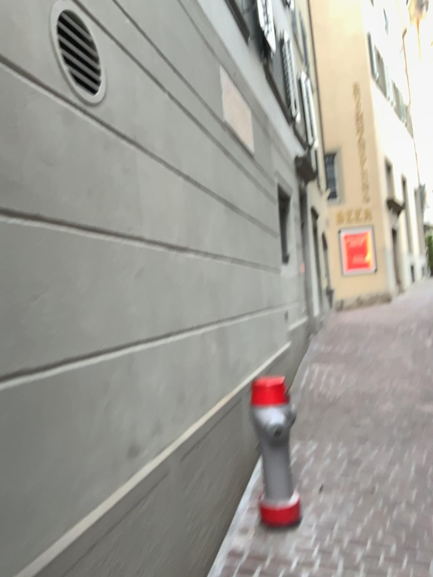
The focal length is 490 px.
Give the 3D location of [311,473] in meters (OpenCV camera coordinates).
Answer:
(0.62, 1.23, 3.21)

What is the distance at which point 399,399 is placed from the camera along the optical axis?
4.71 metres

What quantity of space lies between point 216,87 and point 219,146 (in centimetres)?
49

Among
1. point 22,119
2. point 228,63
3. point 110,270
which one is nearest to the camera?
point 22,119

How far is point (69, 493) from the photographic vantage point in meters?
1.35

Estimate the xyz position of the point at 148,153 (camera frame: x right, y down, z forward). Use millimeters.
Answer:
(-312, -609, 2219)

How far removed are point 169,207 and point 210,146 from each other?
1072 millimetres

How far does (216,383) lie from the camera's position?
2.87 metres

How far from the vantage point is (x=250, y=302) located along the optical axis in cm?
398

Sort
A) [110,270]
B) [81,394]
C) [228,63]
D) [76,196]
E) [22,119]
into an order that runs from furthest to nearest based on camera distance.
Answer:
1. [228,63]
2. [110,270]
3. [76,196]
4. [81,394]
5. [22,119]

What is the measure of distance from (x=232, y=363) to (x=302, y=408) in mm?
1669

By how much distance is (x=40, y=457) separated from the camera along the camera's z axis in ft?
4.11

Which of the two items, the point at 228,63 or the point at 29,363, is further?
the point at 228,63

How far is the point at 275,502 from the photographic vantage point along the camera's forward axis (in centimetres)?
260

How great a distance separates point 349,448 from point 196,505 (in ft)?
5.73

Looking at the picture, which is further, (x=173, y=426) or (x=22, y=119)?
(x=173, y=426)

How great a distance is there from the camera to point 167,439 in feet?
6.72

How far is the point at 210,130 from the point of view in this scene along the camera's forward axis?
3344 mm

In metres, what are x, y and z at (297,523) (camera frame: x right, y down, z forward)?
(0.43, 1.28, 2.63)

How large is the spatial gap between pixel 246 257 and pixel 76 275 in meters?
2.55

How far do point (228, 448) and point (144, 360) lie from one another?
1.17 metres

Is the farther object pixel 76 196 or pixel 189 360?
pixel 189 360

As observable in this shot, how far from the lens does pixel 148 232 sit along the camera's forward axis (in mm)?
2127
